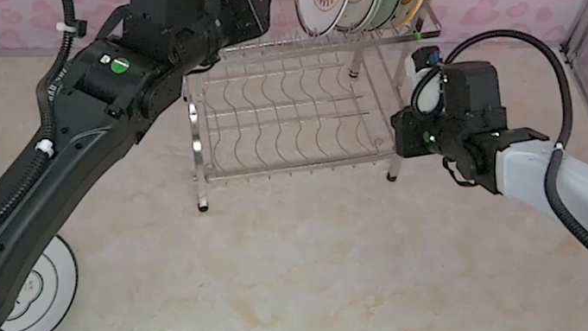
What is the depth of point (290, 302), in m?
0.921
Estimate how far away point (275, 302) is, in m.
0.920
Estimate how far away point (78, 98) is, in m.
0.525
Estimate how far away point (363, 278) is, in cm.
94.0
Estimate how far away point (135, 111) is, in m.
0.530
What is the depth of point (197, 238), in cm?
98.5
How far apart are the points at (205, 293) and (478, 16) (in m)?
0.725
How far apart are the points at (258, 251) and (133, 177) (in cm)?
23.8
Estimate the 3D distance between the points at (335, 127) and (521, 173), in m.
0.409
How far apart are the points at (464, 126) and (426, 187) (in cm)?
31.4
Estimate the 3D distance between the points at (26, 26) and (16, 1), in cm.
6.4
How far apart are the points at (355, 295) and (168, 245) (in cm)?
28.5
